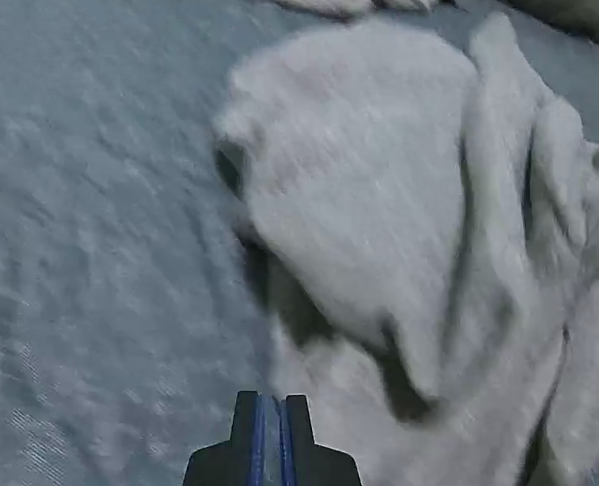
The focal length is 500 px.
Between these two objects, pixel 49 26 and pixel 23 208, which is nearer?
pixel 23 208

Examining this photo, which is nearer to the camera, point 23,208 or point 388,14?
point 23,208

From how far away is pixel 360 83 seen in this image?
0.33 metres

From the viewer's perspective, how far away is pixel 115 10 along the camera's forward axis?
395 mm

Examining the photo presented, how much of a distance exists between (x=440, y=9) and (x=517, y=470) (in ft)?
2.40

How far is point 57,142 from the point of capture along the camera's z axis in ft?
0.86

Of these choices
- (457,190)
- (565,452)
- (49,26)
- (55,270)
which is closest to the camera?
(565,452)

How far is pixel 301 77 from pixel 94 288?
0.19m

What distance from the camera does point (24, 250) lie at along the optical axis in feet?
0.69

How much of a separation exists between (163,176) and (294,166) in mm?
84

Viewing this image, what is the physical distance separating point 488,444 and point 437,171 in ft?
0.45

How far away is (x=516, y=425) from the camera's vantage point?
189 millimetres

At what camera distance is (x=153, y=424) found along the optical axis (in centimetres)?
18.2

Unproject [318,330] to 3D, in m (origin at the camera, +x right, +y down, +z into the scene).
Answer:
(0.008, 0.038, 0.213)

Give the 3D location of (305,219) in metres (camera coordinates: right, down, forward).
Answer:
(0.002, -0.010, 0.211)

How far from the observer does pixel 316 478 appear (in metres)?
0.08

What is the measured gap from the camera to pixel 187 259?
0.785 ft

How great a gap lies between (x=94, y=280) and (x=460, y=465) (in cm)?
17.8

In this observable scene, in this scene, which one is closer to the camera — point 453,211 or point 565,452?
point 565,452

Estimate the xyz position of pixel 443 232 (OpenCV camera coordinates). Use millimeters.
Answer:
(65, -5, 219)

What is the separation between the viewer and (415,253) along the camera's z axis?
205mm

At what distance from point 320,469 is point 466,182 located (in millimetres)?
198

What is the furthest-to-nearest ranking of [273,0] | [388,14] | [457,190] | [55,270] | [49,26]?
[388,14] → [273,0] → [49,26] → [457,190] → [55,270]
